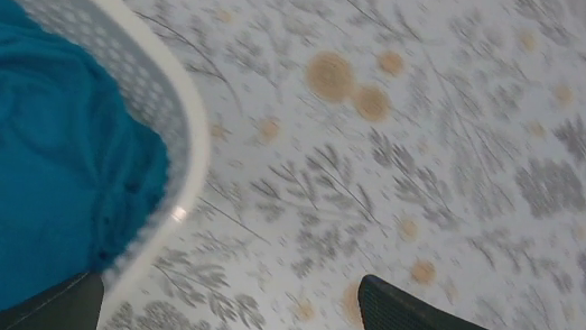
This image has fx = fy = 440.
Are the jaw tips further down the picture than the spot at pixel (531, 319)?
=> no
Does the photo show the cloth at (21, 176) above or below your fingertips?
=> above
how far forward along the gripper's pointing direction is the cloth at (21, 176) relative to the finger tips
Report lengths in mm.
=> 128 millimeters
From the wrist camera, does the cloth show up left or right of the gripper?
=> left
